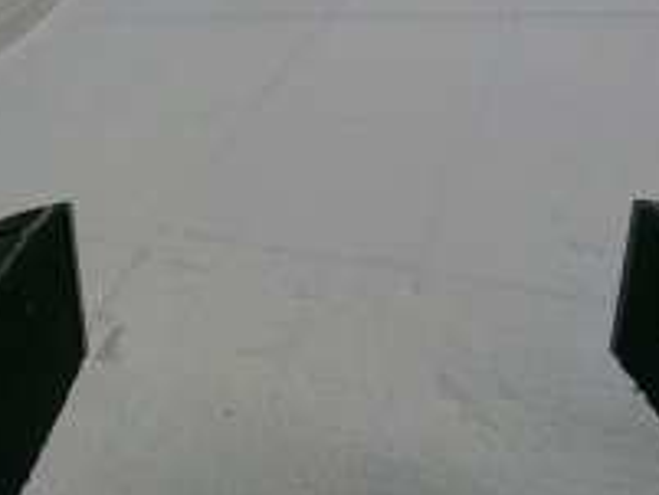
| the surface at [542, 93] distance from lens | 21.4 cm |
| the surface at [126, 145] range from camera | 23.7 cm |
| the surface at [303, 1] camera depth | 29.2 cm |
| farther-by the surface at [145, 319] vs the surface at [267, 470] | 3.6 cm |
